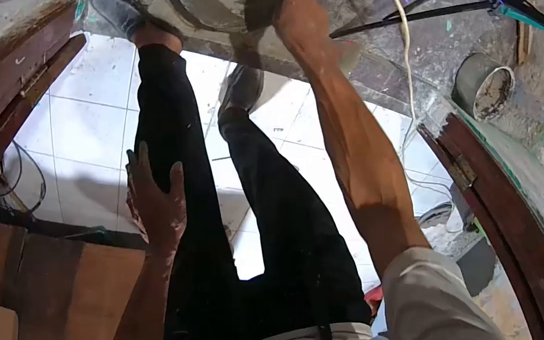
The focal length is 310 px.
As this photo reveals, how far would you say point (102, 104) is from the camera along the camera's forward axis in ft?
3.11

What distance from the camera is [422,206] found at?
178.0 cm

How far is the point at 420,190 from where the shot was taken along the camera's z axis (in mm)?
1655

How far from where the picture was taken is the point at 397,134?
1.32 meters

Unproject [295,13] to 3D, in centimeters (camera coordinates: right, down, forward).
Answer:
(4.2, -23.4, 42.1)

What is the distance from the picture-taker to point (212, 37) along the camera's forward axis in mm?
755

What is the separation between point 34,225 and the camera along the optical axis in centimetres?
124.7

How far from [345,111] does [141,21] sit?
0.54m

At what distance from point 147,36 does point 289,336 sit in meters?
0.70

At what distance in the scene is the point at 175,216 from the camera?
48.2cm

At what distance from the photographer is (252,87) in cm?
97.4

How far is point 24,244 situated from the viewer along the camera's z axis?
1.06m

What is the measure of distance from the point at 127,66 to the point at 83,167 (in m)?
0.53

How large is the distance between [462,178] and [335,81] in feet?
2.52

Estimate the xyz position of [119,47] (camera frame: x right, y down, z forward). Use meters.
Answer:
(-0.468, -0.384, 0.820)

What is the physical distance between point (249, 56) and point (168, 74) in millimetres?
262

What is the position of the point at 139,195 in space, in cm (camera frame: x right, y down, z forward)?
(-22.5, 4.6, 49.1)
